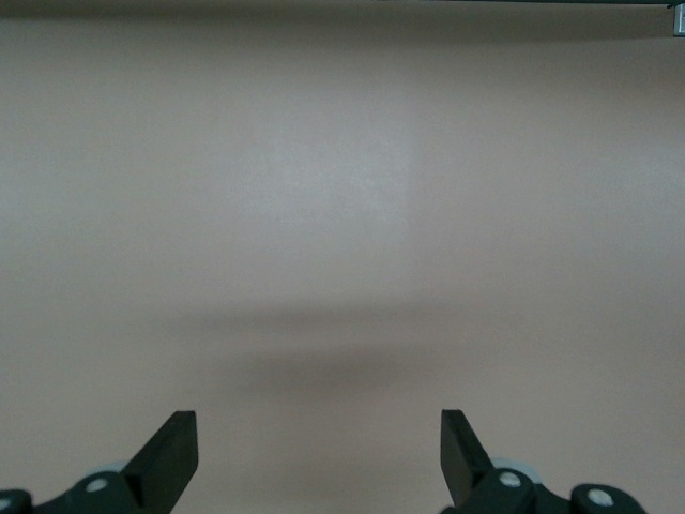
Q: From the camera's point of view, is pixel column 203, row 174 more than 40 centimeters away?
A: Yes.
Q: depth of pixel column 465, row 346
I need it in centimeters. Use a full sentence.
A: Pixel column 465, row 346 has a depth from the camera of 60.0 centimeters.
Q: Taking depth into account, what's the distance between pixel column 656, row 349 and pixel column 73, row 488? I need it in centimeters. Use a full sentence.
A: The vector from pixel column 656, row 349 to pixel column 73, row 488 has a length of 74.1 centimeters.
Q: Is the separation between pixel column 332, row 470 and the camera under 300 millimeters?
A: No.
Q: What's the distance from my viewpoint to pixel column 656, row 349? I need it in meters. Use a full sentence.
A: Seen from the camera, pixel column 656, row 349 lies at a depth of 0.613 meters.
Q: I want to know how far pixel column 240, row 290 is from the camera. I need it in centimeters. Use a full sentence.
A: In camera coordinates, pixel column 240, row 290 has a depth of 58.0 centimeters.
